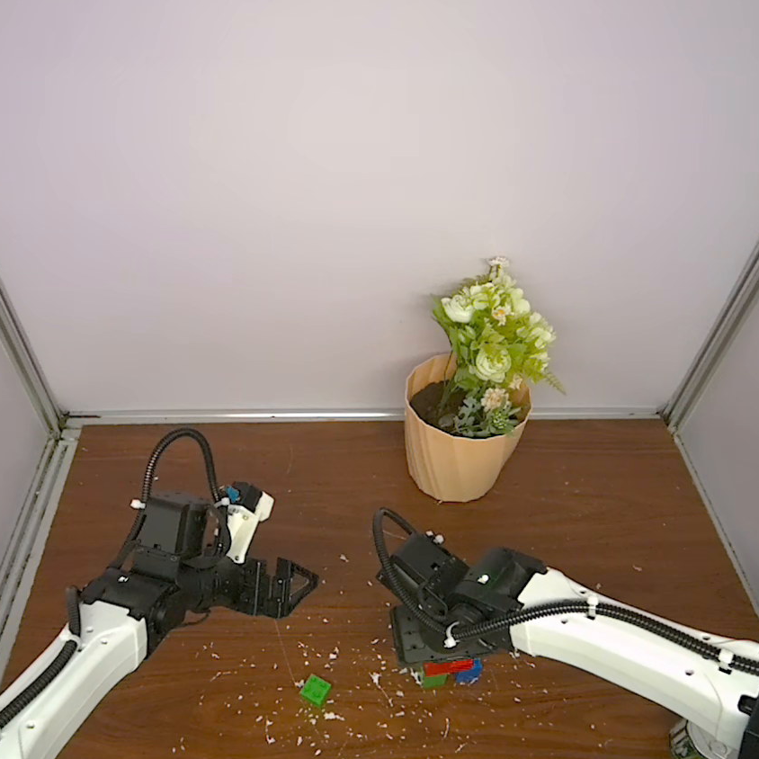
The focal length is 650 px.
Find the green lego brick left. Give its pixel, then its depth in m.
(316, 690), 0.884 m
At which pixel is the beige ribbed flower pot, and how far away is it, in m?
(450, 468), 1.009 m
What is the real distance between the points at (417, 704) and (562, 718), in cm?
19.3
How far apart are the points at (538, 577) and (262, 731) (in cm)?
47.8
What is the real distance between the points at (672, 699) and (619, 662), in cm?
4.2
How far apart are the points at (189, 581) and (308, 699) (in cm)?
29.3
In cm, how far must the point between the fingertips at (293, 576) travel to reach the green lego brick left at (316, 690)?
17.5
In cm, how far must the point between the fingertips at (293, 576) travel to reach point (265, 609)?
10.0
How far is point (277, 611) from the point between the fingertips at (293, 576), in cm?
10.4
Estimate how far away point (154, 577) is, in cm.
65.6
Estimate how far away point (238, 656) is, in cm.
93.3
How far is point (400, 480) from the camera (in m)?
1.13
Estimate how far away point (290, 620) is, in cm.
97.1
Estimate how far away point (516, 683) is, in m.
0.91
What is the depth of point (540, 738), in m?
0.86
